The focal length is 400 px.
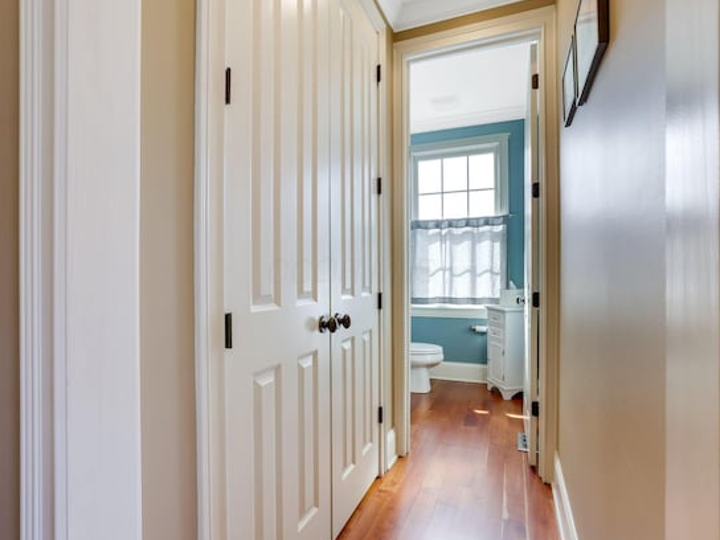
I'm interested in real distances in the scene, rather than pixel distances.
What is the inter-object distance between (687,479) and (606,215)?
2.59ft

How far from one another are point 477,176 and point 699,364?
4.08 metres

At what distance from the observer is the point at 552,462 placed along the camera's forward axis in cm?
208

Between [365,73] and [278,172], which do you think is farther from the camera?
[365,73]

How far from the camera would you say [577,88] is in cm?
134

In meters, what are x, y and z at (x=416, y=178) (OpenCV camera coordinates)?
(0.61, -1.01, 4.42)

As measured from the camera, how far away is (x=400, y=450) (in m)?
2.36

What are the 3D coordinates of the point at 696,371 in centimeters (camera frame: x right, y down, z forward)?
(30, 9, 36)

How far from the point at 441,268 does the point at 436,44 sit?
93.8 inches

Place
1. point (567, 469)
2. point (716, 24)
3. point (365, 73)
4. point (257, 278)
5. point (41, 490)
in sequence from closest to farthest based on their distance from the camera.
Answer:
point (716, 24) < point (41, 490) < point (257, 278) < point (567, 469) < point (365, 73)

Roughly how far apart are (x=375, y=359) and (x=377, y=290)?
0.36m

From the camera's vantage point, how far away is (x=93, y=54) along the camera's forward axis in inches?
24.9

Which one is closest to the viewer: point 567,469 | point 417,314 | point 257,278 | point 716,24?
point 716,24

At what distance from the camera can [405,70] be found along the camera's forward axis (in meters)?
2.36

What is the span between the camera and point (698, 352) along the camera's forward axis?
1.19 ft

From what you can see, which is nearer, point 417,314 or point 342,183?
point 342,183

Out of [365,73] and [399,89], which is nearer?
[365,73]

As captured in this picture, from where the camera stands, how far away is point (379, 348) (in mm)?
2158

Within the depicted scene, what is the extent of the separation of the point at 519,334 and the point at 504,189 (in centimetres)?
146

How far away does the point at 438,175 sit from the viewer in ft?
14.3

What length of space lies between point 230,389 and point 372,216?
1.26 metres

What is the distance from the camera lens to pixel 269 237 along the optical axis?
3.85 ft

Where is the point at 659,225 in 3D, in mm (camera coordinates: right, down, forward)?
(480, -71, 658)
